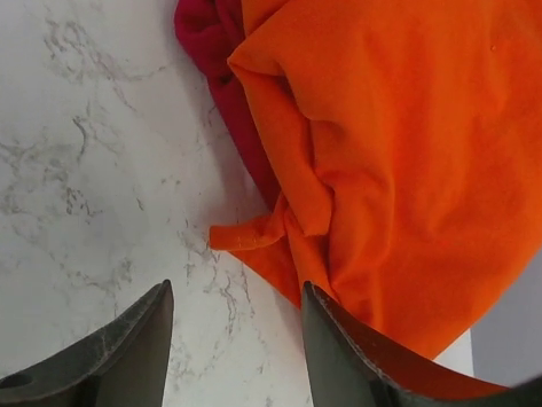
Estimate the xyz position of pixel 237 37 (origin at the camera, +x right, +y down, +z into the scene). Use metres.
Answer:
(-0.012, -0.059, 0.162)

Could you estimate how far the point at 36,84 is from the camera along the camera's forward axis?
136 mm

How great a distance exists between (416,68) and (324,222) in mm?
65

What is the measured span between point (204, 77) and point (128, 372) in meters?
0.12

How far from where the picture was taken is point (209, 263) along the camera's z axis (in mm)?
183

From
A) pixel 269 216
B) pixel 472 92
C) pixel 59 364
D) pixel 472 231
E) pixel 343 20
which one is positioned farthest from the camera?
pixel 472 231

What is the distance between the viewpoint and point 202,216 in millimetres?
180

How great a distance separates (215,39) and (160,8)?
0.076 ft

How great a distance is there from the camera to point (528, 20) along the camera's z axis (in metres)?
0.22

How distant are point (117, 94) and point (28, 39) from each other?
3.1 centimetres

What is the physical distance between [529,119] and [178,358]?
0.20 m

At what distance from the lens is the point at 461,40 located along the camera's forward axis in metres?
0.18

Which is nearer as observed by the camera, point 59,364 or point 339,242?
point 59,364

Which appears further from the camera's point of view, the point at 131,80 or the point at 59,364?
the point at 131,80

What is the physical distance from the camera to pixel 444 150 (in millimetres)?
197

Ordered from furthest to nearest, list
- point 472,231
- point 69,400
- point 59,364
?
1. point 472,231
2. point 59,364
3. point 69,400

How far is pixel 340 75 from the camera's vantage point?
0.14 metres

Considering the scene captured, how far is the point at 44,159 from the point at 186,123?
0.06 metres

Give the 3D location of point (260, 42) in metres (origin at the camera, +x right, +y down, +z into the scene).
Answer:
(-0.003, -0.049, 0.140)

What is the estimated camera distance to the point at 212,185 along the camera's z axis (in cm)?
18.3

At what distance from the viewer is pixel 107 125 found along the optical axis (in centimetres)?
15.2

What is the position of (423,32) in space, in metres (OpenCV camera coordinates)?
(0.053, -0.060, 0.165)
